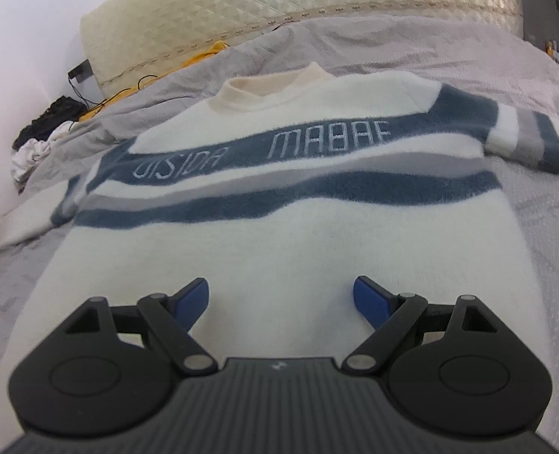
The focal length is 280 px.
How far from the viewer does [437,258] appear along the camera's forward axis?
0.150 metres

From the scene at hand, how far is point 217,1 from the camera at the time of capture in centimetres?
68.1

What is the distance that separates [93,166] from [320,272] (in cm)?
51.7

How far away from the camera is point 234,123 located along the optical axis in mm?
396

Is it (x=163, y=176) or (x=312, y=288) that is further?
(x=163, y=176)

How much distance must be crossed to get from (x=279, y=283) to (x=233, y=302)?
0.106ft

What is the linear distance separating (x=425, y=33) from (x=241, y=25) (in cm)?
58.0

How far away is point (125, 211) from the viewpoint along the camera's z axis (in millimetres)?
277

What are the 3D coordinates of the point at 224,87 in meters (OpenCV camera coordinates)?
(-0.096, -0.243, 0.439)

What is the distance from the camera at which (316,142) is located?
292mm

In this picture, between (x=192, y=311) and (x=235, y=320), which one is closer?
(x=192, y=311)

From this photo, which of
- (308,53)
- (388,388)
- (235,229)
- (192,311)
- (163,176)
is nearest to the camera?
(388,388)

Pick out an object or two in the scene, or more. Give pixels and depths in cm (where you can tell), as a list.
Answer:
- cream sweater (313, 254): 18.2 cm
- headboard (276, 17): 71.6 cm
- grey bedspread (538, 216)

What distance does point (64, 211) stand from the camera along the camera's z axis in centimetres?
35.2

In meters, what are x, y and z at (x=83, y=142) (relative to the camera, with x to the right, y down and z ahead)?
(-0.513, -0.216, 0.572)

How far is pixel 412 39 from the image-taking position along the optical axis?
0.477 m

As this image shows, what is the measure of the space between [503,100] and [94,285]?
587mm

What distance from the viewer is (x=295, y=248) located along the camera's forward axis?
0.624 feet
